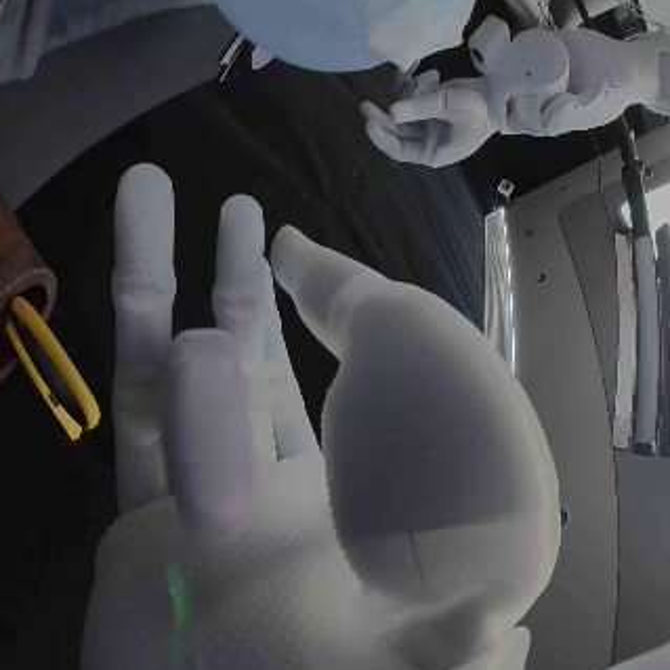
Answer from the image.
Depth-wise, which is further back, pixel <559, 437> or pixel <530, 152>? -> Pixel <530, 152> is the farther one.
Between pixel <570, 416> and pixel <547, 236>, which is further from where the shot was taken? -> It would be pixel <547, 236>.
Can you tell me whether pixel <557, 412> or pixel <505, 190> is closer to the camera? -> Looks like pixel <557, 412>.
